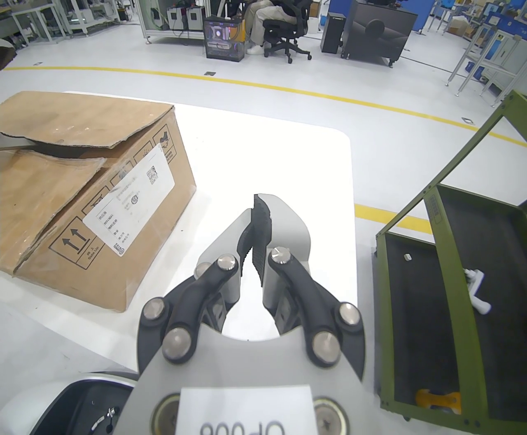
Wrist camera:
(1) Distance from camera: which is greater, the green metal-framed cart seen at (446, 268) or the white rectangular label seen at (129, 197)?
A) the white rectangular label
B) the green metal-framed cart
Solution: B) the green metal-framed cart
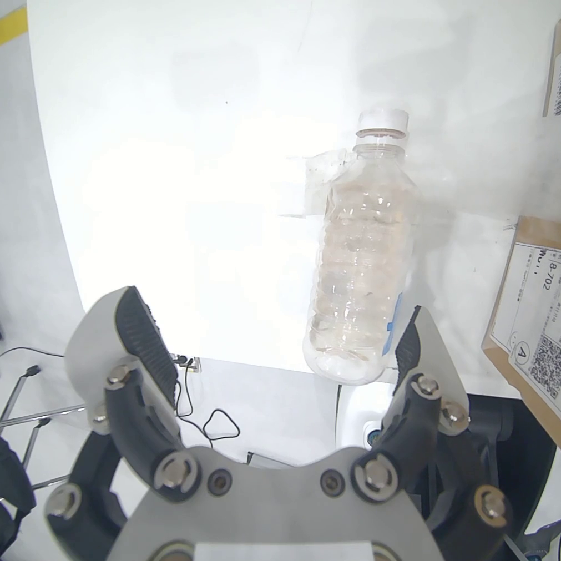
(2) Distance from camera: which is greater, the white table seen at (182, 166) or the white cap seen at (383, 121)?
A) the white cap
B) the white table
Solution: B) the white table
